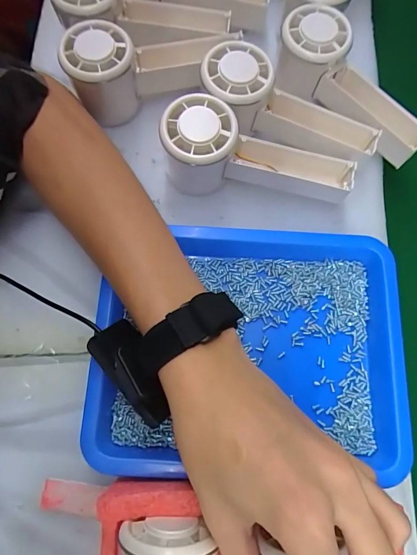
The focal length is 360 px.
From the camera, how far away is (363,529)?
6.16 inches

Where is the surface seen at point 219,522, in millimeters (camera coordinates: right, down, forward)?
(6, 121, 179)

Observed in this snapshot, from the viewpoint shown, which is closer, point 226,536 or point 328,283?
point 226,536

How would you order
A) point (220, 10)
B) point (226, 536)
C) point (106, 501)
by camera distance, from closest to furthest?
point (226, 536)
point (106, 501)
point (220, 10)

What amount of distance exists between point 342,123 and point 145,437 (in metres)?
0.289

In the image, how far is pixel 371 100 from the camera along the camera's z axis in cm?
30.5

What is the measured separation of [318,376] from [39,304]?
0.725 ft

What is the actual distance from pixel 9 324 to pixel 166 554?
19.4 cm

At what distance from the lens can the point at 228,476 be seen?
171mm

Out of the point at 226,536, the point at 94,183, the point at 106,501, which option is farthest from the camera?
the point at 94,183

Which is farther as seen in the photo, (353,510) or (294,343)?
(294,343)

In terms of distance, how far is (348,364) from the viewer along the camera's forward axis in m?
0.279

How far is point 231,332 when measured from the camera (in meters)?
0.217

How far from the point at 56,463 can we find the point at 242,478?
0.515 feet

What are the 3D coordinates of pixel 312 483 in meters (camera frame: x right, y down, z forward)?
(0.045, 0.089, 0.157)

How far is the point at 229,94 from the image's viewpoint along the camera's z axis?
0.903 feet

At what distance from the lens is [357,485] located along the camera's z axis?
0.521 feet

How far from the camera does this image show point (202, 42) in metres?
0.309

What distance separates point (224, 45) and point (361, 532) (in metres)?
0.324

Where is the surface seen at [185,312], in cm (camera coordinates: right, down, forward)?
(-1.3, 2.0, 20.3)

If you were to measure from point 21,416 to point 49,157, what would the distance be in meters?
0.185

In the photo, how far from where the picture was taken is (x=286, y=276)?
0.294m

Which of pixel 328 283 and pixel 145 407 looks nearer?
pixel 145 407
